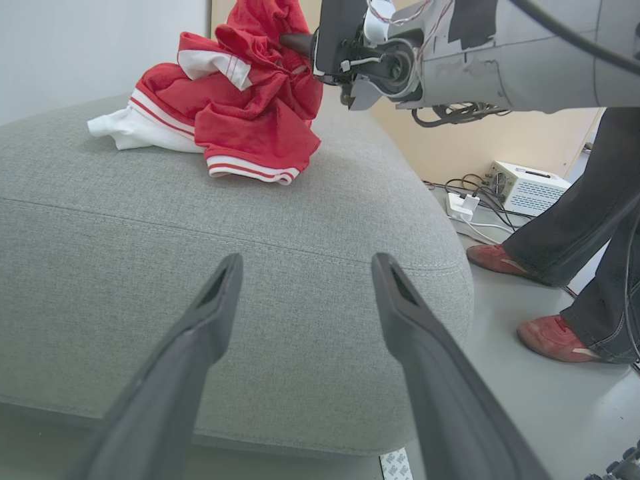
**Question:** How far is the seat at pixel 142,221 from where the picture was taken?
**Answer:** 9.4 inches

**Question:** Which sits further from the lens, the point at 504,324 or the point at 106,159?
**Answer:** The point at 504,324

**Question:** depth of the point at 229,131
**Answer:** 11.2 inches

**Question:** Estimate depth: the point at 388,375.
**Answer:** 10.7 inches

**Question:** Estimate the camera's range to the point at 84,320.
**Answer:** 9.2 inches

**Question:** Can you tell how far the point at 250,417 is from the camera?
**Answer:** 10.7 inches

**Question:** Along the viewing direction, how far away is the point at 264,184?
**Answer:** 11.6 inches

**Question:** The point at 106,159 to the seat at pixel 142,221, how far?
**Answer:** 2.9 inches

